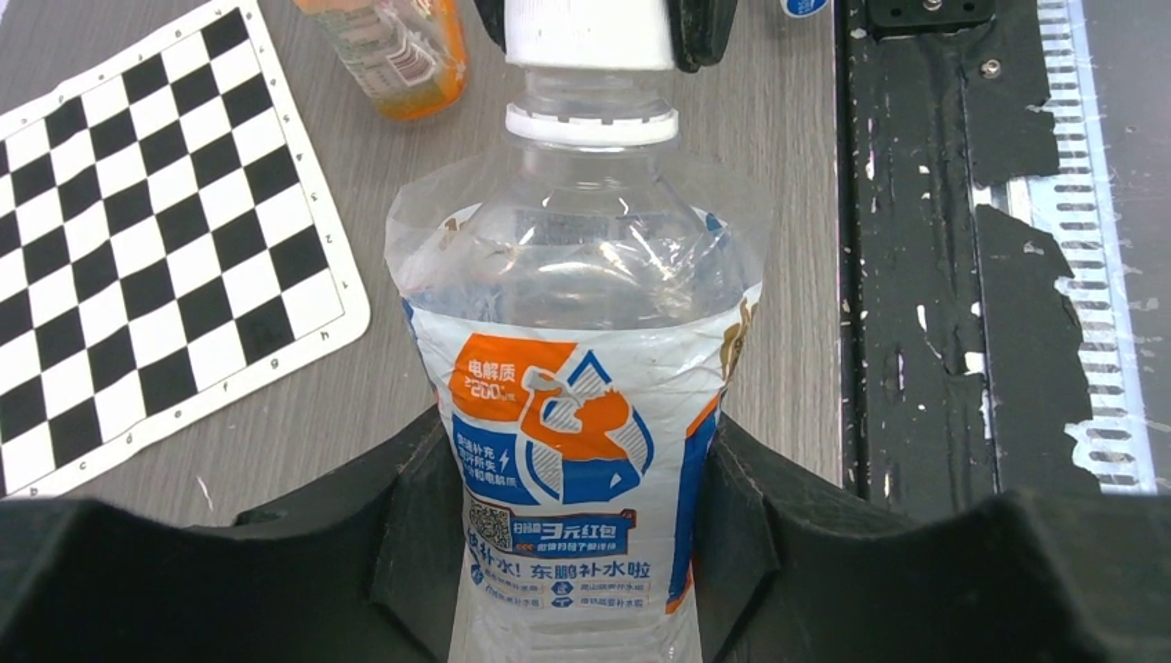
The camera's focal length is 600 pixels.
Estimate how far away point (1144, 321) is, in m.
0.30
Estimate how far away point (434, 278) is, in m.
0.10
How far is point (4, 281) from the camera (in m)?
0.44
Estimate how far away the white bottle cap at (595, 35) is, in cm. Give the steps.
True span: about 2.5 cm
Edges: (506, 35), (670, 35)
Span in pixels = 670 - 506 = 164 px
Distance = focal length * true span / span in pixels = 600 * 2.5 / 164 = 9.1 cm
